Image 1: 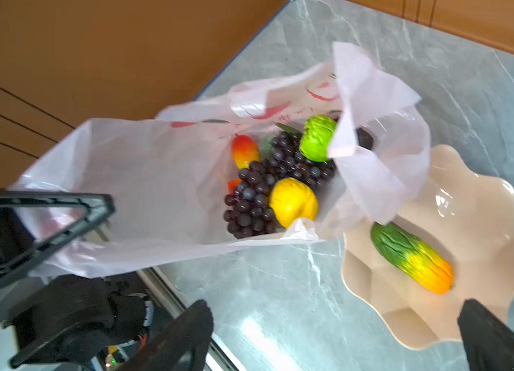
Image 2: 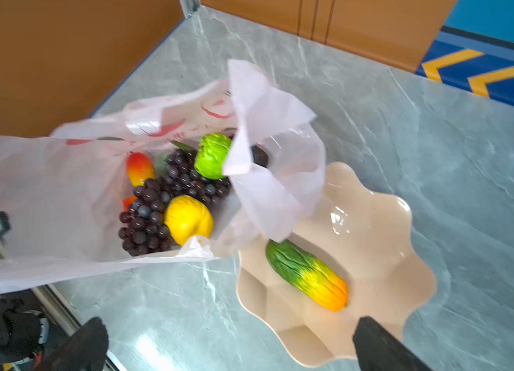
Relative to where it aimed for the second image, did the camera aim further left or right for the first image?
Left.
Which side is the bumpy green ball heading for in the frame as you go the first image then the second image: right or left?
Left.
